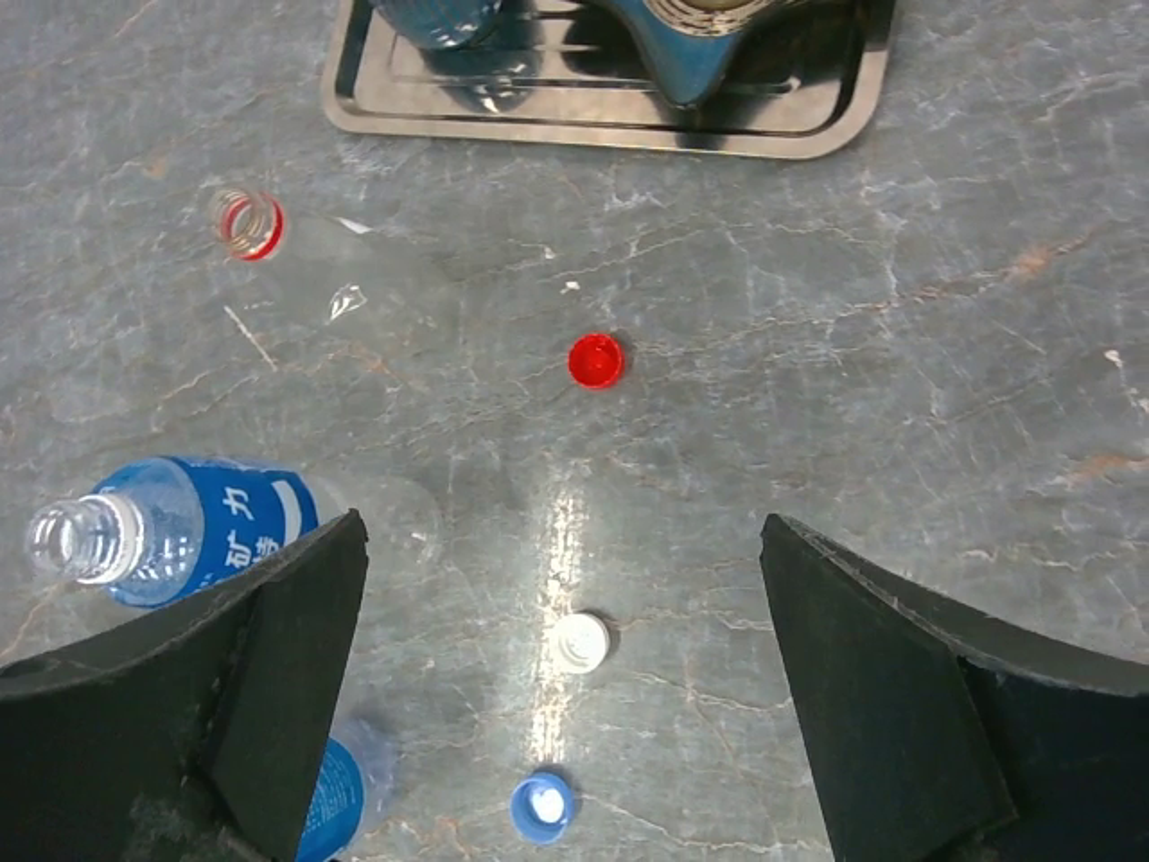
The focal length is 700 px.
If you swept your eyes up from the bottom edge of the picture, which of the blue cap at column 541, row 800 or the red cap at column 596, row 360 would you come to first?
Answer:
the blue cap
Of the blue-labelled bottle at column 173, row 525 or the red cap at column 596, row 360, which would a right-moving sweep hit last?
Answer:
the red cap
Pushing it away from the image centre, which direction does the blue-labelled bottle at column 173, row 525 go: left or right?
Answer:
left
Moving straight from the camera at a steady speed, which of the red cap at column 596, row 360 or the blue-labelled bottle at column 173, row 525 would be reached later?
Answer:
the red cap
